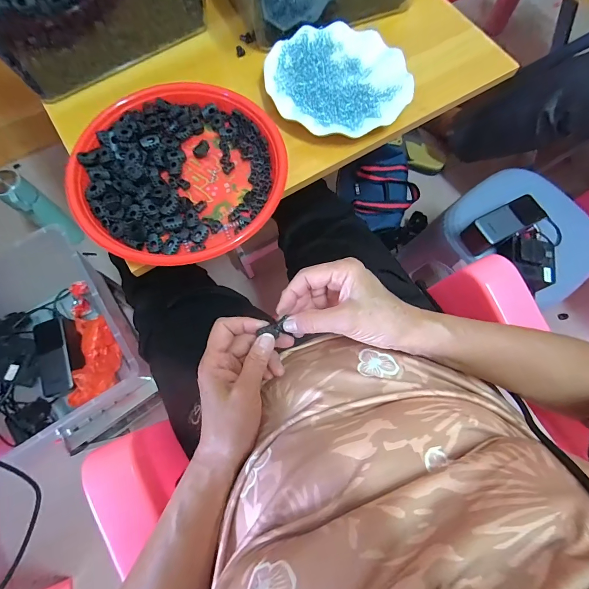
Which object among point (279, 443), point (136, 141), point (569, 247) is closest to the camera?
point (279, 443)

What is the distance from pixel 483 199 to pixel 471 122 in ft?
1.051

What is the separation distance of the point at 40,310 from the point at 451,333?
72.9cm

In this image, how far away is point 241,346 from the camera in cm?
31.3

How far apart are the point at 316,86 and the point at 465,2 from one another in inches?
56.73

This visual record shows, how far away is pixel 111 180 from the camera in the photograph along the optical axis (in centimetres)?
36.7

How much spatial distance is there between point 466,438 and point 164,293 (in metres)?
0.419

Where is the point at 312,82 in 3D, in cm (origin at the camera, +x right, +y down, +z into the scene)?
(2.3, -27.5, 42.3)

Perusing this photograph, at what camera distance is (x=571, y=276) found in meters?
0.750

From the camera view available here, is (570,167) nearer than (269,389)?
No

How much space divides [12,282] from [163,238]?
607mm

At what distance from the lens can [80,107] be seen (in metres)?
0.429

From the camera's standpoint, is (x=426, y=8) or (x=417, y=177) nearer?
(x=426, y=8)

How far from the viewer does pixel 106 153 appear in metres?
0.374

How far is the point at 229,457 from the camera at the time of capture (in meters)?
0.265

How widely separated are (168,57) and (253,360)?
0.450 meters

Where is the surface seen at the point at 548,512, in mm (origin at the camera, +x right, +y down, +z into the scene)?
(140, 121, 181)

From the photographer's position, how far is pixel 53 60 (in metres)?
0.396

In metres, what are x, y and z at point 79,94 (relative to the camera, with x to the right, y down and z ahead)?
(-0.281, -0.262, 0.427)

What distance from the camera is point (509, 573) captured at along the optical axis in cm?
16.7

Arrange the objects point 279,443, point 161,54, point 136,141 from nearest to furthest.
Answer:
point 279,443, point 136,141, point 161,54

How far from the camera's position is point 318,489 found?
0.760 ft
